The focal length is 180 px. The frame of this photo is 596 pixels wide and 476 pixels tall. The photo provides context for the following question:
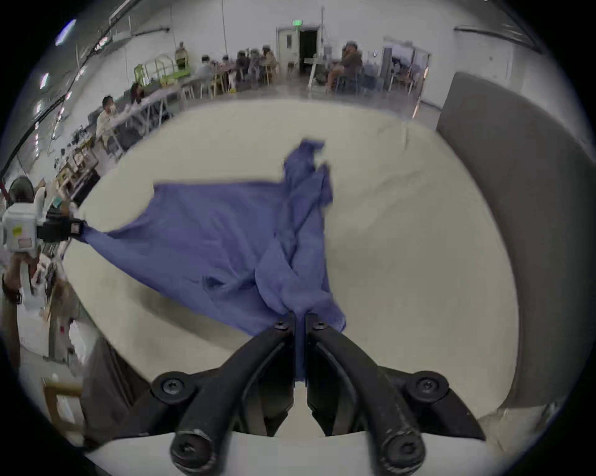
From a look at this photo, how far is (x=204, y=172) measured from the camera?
1.549ft

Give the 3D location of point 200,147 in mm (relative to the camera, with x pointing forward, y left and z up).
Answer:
(569, 384, 356)

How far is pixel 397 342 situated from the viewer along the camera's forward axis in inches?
9.11

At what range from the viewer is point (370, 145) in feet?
1.84

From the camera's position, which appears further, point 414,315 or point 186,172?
point 186,172

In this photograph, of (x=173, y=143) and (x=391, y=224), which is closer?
(x=391, y=224)

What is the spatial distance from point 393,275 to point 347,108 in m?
0.99

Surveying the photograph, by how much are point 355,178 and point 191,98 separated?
21.137ft

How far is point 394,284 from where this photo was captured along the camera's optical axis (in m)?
0.29

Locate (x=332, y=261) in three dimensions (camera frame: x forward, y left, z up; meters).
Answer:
(0.316, -0.063, -0.043)

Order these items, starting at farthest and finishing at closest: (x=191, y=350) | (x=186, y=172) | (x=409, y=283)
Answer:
(x=186, y=172), (x=409, y=283), (x=191, y=350)

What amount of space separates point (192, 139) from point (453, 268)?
103.9 centimetres

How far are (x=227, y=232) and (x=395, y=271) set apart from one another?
328mm

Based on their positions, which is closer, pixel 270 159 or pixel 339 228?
pixel 339 228

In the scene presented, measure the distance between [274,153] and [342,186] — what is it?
24.7cm

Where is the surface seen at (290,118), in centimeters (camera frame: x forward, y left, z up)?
(69.5, 3.5, 55.1)

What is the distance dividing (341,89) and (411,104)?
92.98 inches

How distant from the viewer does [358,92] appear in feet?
10.81

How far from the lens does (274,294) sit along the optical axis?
17.5 centimetres

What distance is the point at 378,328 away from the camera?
0.25m

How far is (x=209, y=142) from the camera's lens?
1.937ft

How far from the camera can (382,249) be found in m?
0.33

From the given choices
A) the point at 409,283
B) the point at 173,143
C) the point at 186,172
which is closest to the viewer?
the point at 409,283
